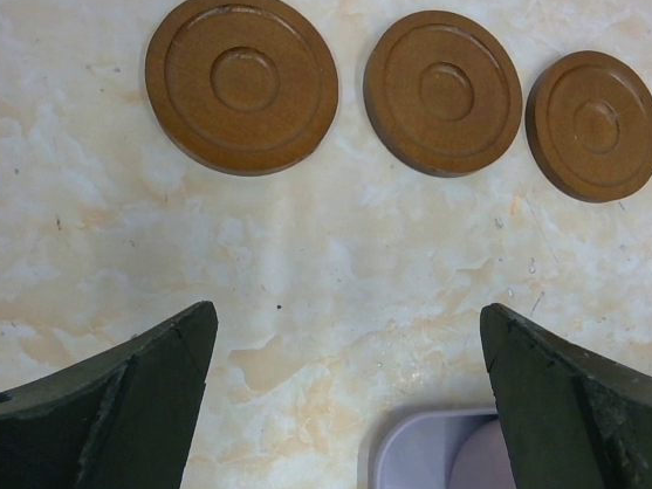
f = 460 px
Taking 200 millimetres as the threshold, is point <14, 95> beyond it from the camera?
Yes
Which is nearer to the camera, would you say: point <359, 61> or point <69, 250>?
Point <69, 250>
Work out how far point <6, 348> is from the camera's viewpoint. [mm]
Approximately 236 millimetres
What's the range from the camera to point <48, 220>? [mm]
Approximately 247 millimetres
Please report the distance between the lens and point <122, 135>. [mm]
Approximately 260 millimetres
